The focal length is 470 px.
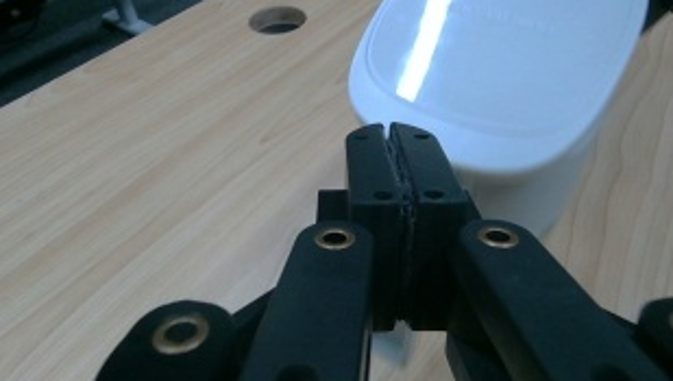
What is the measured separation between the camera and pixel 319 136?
0.30 metres

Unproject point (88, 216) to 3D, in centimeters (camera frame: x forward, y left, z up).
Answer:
(26.6, 13.7, -1.4)

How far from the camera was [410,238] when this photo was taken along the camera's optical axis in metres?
0.09

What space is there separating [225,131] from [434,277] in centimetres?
24.5

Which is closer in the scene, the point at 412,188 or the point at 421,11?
the point at 412,188

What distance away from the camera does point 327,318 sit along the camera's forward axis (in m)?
0.06

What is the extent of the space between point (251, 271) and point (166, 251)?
0.05 meters

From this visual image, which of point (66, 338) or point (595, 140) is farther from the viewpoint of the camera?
point (595, 140)

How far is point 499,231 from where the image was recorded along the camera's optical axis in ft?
0.26

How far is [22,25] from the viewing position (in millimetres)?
1792

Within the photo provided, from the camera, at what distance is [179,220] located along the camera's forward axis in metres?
0.26

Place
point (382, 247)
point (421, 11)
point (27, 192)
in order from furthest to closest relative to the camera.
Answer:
point (27, 192)
point (421, 11)
point (382, 247)

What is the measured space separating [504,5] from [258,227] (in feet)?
0.54

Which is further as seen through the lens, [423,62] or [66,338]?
[66,338]

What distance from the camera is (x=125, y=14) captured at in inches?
64.30

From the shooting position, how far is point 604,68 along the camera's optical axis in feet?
0.40

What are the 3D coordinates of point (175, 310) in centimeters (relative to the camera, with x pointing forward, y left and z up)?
(6.5, 2.2, -1.6)

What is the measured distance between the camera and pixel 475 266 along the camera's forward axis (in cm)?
7.0

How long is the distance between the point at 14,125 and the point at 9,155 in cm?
3.2

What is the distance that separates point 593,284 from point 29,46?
6.491ft

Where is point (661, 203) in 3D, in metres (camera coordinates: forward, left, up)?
(0.248, -0.176, -0.007)

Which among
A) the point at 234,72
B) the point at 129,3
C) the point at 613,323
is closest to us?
the point at 613,323

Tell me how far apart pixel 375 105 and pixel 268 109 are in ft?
0.66
